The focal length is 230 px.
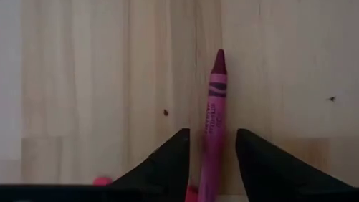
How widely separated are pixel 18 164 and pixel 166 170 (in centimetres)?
11.0

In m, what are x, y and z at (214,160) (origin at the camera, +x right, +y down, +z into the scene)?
(0.016, 0.027, 0.104)

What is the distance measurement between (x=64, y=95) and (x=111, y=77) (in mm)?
29

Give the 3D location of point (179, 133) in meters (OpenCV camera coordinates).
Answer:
(0.000, 0.014, 0.100)

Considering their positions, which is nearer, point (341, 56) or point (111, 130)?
point (341, 56)

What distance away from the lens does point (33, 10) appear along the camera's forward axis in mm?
138

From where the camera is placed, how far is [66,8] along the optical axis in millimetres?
132

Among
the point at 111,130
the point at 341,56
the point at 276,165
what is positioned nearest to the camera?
the point at 276,165

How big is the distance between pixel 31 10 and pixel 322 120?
0.541 feet

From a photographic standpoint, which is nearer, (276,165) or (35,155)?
(276,165)

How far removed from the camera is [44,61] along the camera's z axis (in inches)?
5.28

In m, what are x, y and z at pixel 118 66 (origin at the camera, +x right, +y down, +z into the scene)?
(-0.032, -0.018, 0.123)

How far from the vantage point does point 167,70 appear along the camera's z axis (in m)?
0.117

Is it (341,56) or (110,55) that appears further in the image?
(110,55)

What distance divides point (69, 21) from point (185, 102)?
0.261 ft

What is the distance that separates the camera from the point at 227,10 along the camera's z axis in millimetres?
111

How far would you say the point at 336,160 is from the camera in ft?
0.316

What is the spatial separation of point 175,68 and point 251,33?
0.040 m

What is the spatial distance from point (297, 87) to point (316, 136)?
0.024m

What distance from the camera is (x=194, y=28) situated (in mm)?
114

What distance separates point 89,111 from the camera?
0.126 meters

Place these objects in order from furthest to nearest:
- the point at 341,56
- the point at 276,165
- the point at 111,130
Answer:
the point at 111,130
the point at 341,56
the point at 276,165

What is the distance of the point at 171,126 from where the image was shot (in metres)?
0.115
